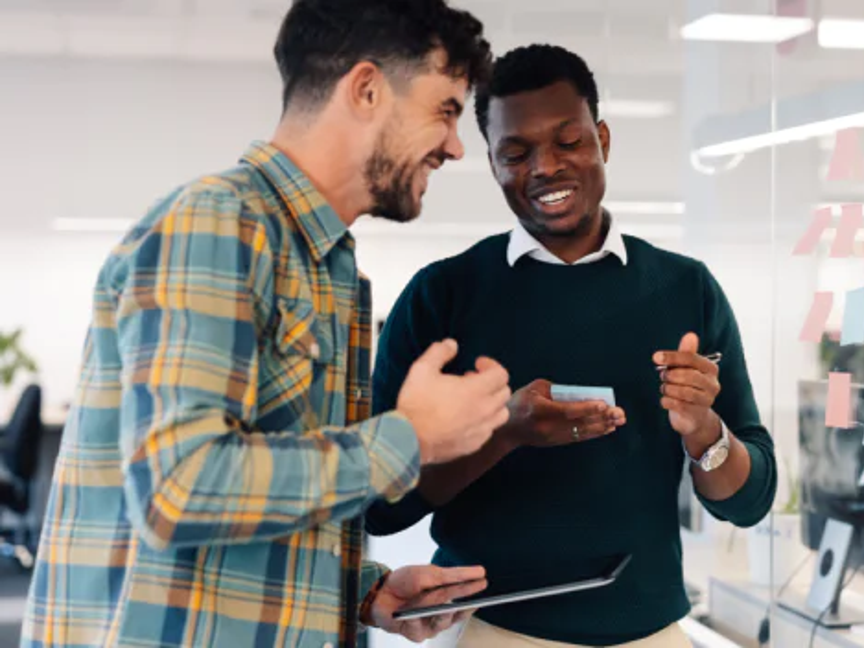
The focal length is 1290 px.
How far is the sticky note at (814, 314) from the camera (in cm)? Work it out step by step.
Edge pixels: (827, 291), (808, 342)
Physical size: about 12.6 cm
Apparent size = sqrt((827 - 808)^2 + (342 - 291)^2) = 54 px
Depth = focal length * physical size / apparent size = 1290 * 12.6 / 54 = 301.0 cm
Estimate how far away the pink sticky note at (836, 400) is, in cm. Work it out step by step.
Edge pixels: (840, 372), (838, 428)
Physical size: about 12.3 cm
Apparent size = sqrt((840 - 838)^2 + (428 - 372)^2) = 56 px
Depth = focal length * physical size / apparent size = 1290 * 12.3 / 56 = 283.3 cm
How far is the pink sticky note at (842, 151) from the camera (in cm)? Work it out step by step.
Edge pixels: (845, 129), (842, 180)
Physical size: about 11.2 cm
Apparent size = sqrt((845 - 842)^2 + (180 - 129)^2) = 51 px
Depth = focal length * physical size / apparent size = 1290 * 11.2 / 51 = 283.3 cm
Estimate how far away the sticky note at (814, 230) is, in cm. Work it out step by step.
Edge pixels: (829, 206), (801, 254)
Physical size: about 12.9 cm
Apparent size = sqrt((829 - 801)^2 + (254 - 206)^2) = 56 px
Depth = focal length * physical size / apparent size = 1290 * 12.9 / 56 = 297.2 cm
